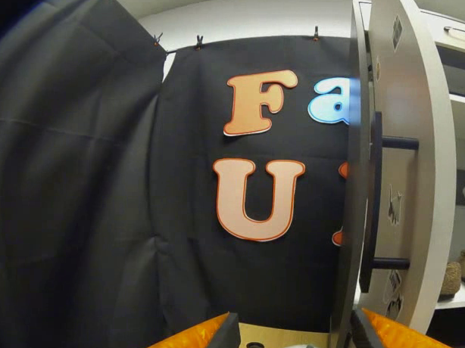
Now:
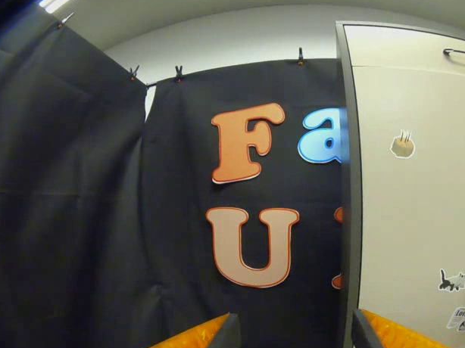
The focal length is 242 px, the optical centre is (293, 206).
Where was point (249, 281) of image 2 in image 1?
[250, 233]
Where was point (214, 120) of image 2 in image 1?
[230, 81]
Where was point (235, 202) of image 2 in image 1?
[243, 154]
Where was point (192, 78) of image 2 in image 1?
[212, 46]
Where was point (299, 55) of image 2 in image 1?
[315, 32]
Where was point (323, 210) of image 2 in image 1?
[328, 165]
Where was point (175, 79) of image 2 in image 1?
[195, 46]
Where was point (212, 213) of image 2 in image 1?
[219, 164]
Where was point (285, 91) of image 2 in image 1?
[299, 62]
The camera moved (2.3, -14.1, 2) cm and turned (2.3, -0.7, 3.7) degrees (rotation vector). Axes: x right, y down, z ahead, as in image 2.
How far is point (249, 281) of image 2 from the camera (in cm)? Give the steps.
Match in image 1: (250, 233)
Lens distortion: too large to triangulate
Estimated depth ≈ 78.9 cm
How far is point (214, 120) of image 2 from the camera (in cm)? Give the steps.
Match in image 1: (230, 81)
Lens distortion: too large to triangulate
Estimated depth ≈ 82.0 cm
